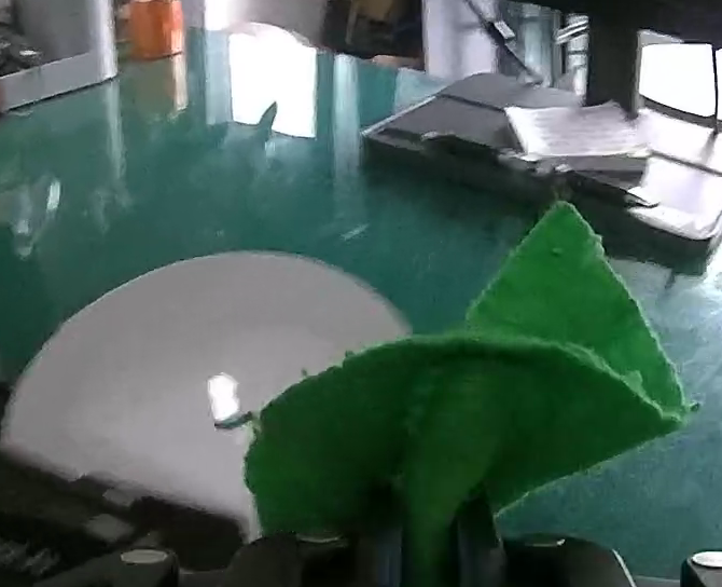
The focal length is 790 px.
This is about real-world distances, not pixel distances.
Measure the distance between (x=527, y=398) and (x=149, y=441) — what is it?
5.38 inches

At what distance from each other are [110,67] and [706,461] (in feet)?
1.850

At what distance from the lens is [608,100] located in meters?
0.515

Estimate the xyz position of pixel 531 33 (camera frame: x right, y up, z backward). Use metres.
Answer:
(0.482, 0.747, -2.197)

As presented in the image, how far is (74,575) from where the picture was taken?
0.083 m

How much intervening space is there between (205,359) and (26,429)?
0.057 meters

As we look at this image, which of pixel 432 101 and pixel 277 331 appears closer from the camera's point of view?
pixel 277 331

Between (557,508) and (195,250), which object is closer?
(557,508)

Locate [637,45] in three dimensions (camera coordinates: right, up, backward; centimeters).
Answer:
(17.8, 16.3, -48.8)

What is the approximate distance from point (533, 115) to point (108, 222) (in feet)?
0.886

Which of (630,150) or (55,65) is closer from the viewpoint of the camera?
(630,150)

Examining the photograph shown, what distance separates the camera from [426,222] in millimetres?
417

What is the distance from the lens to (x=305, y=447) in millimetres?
128

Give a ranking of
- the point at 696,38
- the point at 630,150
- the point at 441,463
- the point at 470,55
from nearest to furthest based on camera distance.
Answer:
the point at 441,463
the point at 696,38
the point at 630,150
the point at 470,55

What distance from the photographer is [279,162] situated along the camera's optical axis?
48.6 centimetres

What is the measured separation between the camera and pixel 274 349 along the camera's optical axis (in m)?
0.234

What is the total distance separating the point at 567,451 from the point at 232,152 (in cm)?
40.7

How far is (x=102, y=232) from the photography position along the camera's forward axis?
40.9 cm

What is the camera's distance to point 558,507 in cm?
25.0

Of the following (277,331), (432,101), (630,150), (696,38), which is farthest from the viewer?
(432,101)

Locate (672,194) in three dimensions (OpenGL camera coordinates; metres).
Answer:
(0.176, 0.057, -0.432)

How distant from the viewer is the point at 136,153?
50.0 centimetres

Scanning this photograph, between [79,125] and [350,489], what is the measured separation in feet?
1.614
